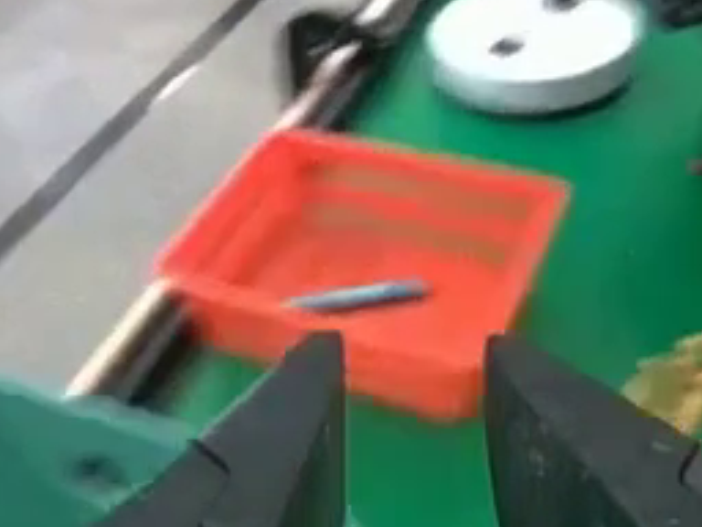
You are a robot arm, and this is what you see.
Query: Who is nearer to the camera, the spot at pixel (x=207, y=418) or the spot at pixel (x=223, y=45)?
Result: The spot at pixel (x=207, y=418).
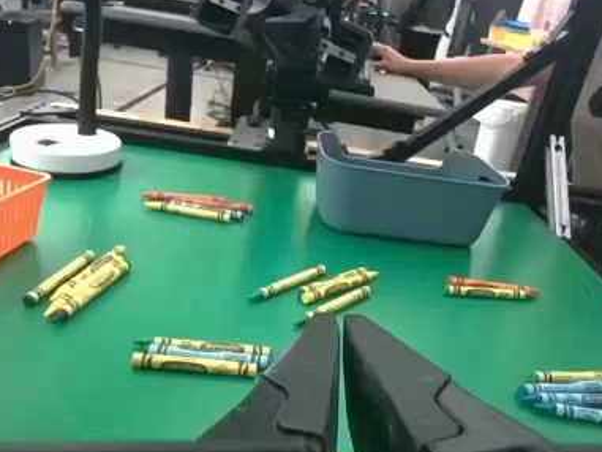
Query: Who is nearer to the camera, the spot at pixel (x=161, y=357) or the spot at pixel (x=579, y=46)?
Result: The spot at pixel (x=161, y=357).
